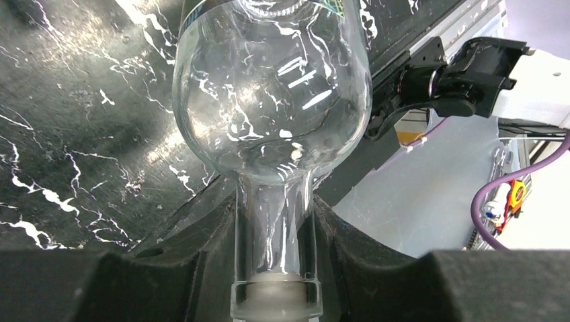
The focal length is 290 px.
From the camera's viewpoint, is the surface at <66, 242> closer in than the surface at <332, 148>? -> no
Can you tell me which is farther away, the surface at <406, 98> or the surface at <298, 23>? Answer in a sentence. -> Of the surface at <406, 98> and the surface at <298, 23>, the one with the larger depth is the surface at <406, 98>.
How much farther from the viewer is the surface at <130, 46> than the surface at <259, 253>? Use centimetres. Answer in a sentence. -> From the viewpoint, the surface at <130, 46> is farther than the surface at <259, 253> by approximately 16.5 centimeters.
5.8 centimeters — is the surface at <246, 77> closer than that to the camera? -> no
